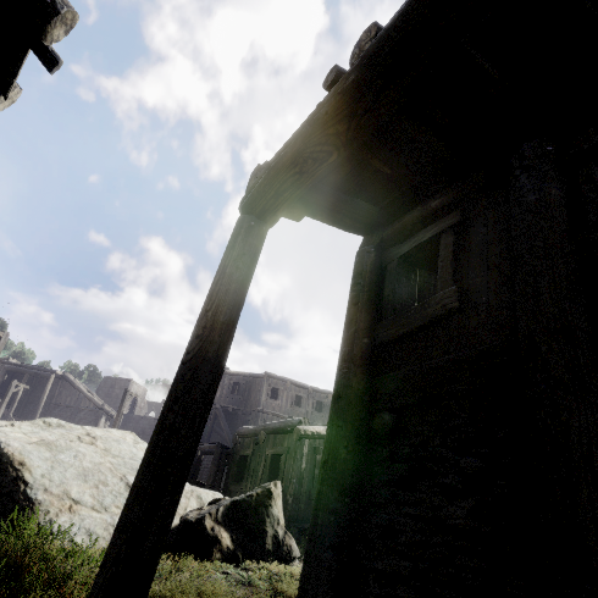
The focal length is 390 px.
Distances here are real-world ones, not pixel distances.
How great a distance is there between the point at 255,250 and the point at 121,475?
6.56 meters

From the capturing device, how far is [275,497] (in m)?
8.39

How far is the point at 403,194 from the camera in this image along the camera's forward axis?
5.59 meters

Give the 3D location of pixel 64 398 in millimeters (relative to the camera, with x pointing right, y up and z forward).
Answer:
(-24012, -10003, 40147)

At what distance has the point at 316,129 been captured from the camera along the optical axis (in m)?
3.69

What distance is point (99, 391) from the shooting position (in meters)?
54.4

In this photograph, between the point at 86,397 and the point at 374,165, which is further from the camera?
the point at 86,397

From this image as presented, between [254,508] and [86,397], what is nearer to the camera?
[254,508]

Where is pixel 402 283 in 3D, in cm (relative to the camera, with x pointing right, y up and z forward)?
(139, 23, 528)

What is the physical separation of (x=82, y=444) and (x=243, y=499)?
3.74m

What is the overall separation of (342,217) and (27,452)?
23.0 ft

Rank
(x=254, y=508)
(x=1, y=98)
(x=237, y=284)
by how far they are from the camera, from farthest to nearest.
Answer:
1. (x=254, y=508)
2. (x=1, y=98)
3. (x=237, y=284)

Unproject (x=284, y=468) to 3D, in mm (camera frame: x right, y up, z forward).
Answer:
(-438, -5308, 12707)

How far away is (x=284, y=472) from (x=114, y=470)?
5.68m

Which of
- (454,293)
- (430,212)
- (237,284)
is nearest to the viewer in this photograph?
(454,293)

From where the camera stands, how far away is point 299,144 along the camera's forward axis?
3901 mm

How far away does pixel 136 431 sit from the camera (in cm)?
5289

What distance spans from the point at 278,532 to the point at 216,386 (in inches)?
220

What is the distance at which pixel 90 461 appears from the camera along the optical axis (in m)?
8.21

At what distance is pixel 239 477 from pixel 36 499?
30.3 feet

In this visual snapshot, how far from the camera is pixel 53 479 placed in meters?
7.23

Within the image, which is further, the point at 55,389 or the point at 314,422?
the point at 55,389

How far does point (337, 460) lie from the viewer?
452cm
